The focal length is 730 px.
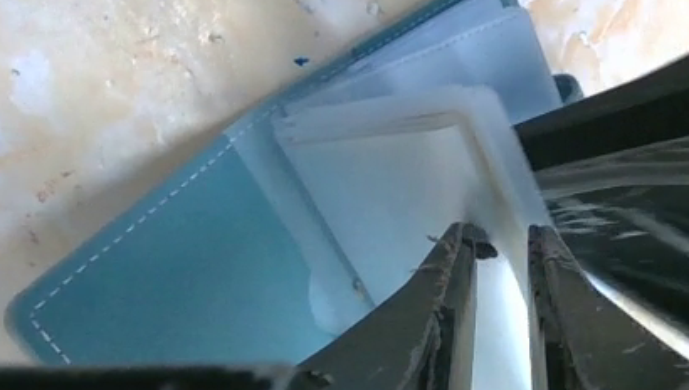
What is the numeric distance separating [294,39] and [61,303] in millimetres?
79

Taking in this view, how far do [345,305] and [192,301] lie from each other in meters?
0.043

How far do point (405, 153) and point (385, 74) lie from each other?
3.7 cm

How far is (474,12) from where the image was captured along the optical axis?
0.210 metres

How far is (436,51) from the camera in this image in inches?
7.68

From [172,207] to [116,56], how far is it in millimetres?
36

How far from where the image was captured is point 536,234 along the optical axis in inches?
5.25

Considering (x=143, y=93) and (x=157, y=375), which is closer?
(x=157, y=375)

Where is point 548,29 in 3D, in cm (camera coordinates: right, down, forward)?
(6.7, -5.5, 23.0)

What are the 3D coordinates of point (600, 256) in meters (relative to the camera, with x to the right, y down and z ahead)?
(0.057, 0.014, 0.157)

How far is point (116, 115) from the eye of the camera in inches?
6.69

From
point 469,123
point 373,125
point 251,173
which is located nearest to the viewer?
point 469,123

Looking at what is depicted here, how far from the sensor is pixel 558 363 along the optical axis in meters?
0.082

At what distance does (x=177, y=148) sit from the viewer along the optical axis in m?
0.178

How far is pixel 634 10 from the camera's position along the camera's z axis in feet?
0.818

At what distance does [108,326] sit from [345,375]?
11.2cm

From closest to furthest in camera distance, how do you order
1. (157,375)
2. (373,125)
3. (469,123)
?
(157,375) → (469,123) → (373,125)

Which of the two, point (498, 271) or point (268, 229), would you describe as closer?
point (498, 271)

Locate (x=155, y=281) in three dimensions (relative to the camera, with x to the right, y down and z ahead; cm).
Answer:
(-4.2, 1.9, 18.0)

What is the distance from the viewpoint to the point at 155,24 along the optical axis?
0.559 ft

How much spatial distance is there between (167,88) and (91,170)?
2.4cm

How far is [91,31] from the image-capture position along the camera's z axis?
0.165 meters

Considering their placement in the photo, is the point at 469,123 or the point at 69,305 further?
the point at 69,305
